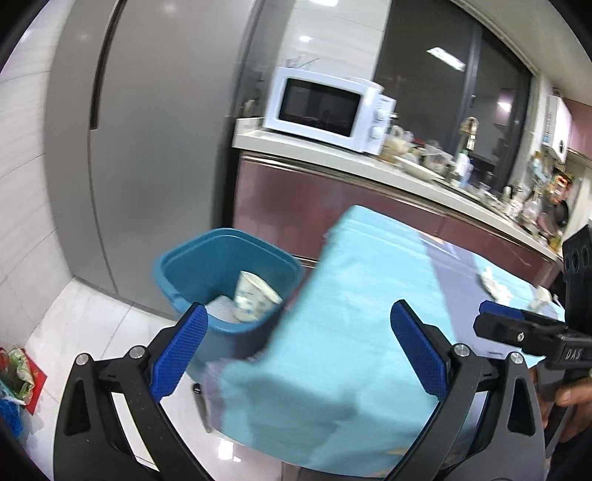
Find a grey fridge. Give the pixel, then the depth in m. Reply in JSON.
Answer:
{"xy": [147, 148], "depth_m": 0.533}

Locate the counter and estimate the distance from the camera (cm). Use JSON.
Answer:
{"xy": [394, 172], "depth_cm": 70.5}

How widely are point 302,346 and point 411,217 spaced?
2.212 ft

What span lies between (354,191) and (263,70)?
0.593 metres

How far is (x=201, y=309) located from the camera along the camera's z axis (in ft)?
0.334

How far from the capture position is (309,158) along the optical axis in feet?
2.118

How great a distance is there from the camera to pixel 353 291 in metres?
0.284

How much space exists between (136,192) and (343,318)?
72.7cm

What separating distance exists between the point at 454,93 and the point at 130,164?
71.93 inches

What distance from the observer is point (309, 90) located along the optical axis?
684 millimetres

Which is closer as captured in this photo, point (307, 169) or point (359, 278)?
point (359, 278)

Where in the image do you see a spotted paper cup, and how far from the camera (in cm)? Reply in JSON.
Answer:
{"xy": [255, 296], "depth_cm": 41.1}

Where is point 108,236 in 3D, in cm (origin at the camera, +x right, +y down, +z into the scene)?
(-75.1, -1.8, 66.7)

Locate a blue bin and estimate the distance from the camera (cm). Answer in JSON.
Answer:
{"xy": [184, 266], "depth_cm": 37.1}

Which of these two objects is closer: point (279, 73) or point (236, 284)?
point (236, 284)

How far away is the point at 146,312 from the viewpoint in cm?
91.2

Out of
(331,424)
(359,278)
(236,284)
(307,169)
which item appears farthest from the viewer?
(307,169)

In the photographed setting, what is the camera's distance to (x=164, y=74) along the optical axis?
1.367ft

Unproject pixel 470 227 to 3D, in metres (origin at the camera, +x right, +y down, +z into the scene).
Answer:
(0.702, -0.055, 0.733)

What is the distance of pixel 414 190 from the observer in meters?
0.686

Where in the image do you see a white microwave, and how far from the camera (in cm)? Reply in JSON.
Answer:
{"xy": [325, 109], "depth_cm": 71.5}

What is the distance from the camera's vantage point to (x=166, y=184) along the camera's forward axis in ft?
1.970
